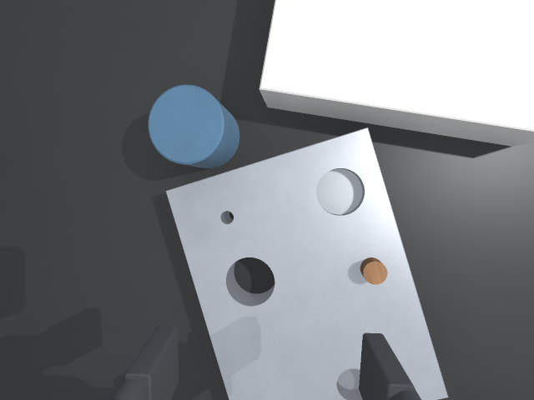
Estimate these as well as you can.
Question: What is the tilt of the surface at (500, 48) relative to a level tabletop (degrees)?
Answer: 0 deg.

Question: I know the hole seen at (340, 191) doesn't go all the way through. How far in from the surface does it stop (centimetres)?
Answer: 0.8 cm.

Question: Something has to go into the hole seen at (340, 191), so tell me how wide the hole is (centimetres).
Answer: 3.0 cm.

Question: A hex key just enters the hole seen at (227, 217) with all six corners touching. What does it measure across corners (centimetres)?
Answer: 0.9 cm.

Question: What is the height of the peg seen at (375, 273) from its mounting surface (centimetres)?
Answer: 1.1 cm.

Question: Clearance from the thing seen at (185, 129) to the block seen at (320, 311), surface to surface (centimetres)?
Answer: 0.8 cm.

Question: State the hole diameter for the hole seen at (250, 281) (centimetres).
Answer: 3.2 cm.

